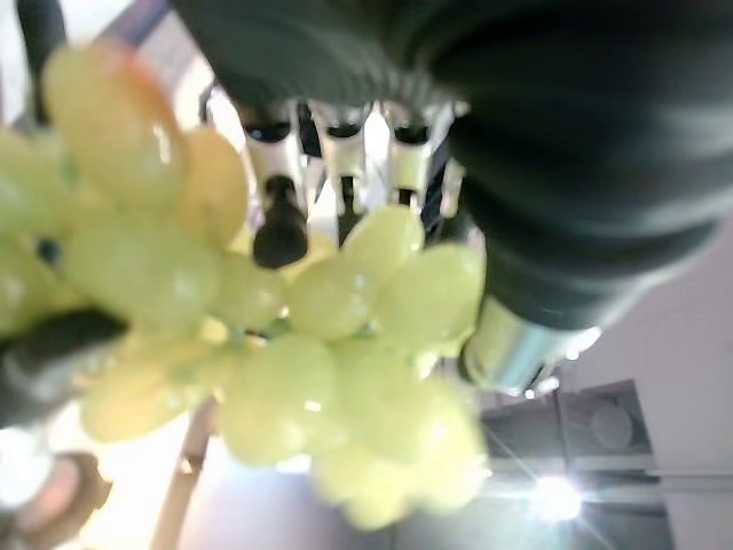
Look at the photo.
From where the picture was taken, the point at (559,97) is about 43mm away.
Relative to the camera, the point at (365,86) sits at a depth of 74mm.
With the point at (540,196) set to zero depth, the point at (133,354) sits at 56mm.
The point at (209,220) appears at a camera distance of 108mm.
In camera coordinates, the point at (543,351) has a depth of 77mm.
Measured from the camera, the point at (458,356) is 107mm away.
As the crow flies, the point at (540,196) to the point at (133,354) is 113mm.
